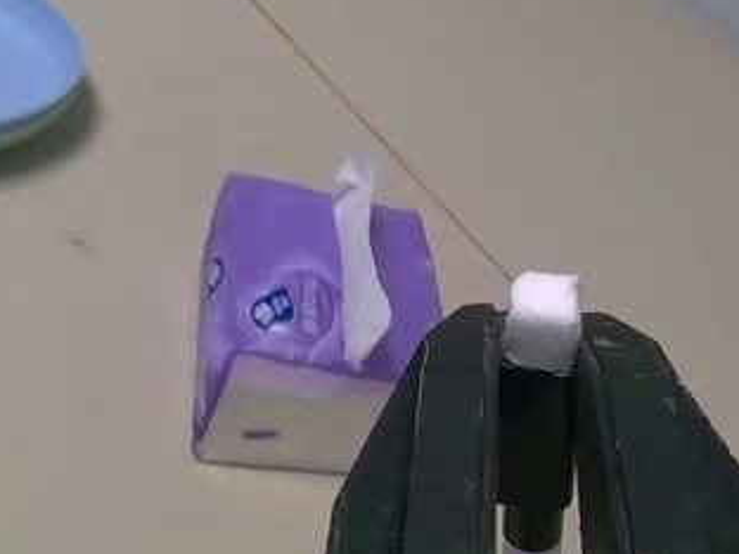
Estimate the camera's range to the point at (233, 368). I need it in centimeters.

about 35.6cm

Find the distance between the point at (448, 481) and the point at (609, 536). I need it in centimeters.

about 1.6cm

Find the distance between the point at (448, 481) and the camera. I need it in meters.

about 0.089m

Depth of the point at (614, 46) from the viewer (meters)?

about 0.959m

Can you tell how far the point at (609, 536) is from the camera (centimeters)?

about 8.6cm

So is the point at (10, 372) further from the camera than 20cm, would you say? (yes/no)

yes

